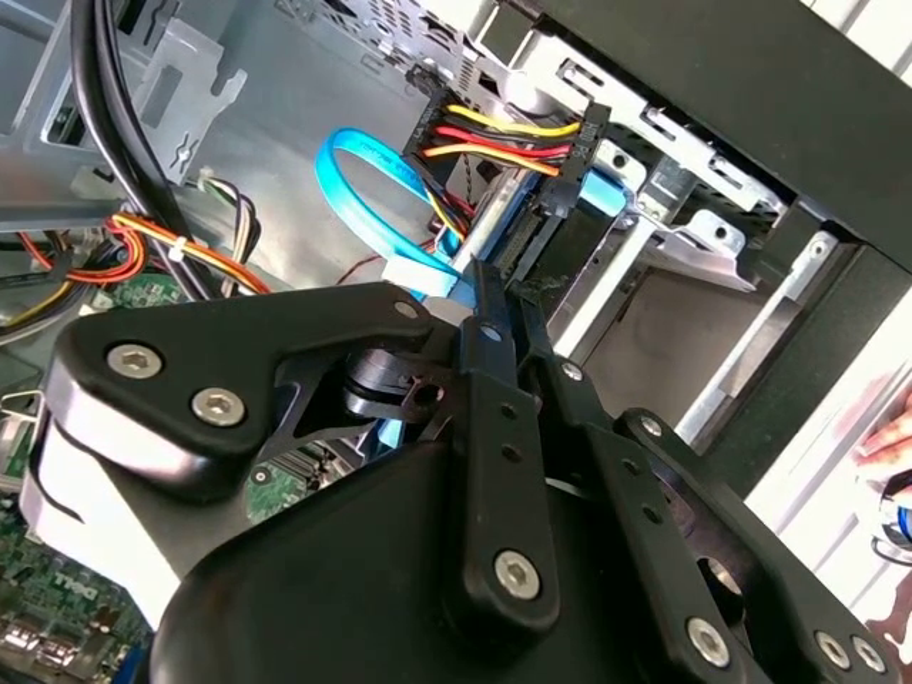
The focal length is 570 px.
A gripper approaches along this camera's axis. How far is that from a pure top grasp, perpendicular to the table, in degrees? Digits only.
13
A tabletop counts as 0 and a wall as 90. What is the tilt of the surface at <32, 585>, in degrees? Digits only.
2
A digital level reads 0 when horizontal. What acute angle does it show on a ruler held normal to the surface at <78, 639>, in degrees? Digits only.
66
